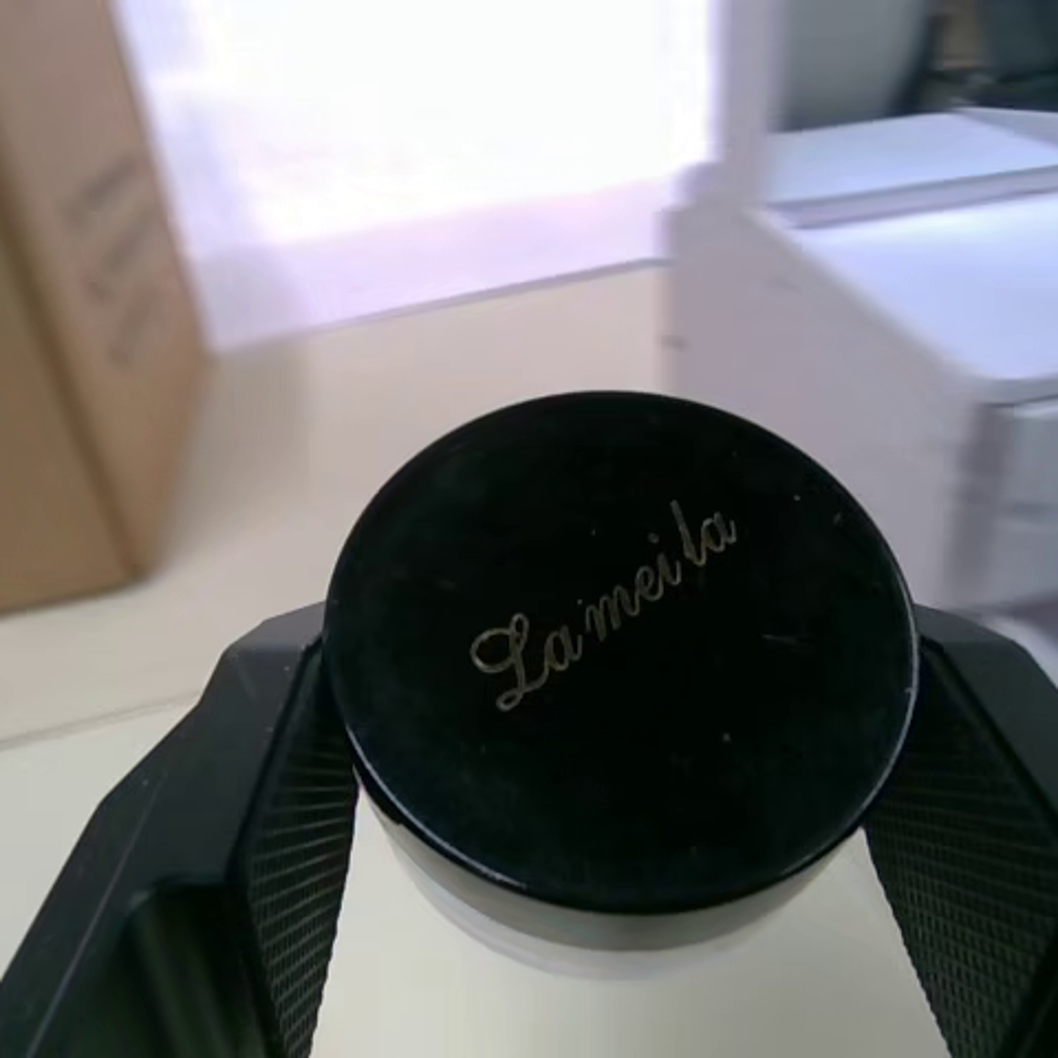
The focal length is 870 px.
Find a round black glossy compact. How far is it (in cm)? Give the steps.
Position in the image: (620, 638)
Endpoints: (355, 759), (901, 577)
Size in the image = sqrt((901 - 355)**2 + (759 - 577)**2) = 576 px
Physical size ~ 4.7 cm
Distance from the camera = focal length * physical size / size in the image = 870 * 4.7 / 576 = 7.1 cm
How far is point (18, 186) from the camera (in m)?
0.295
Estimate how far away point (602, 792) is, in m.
0.065
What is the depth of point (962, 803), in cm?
6.6
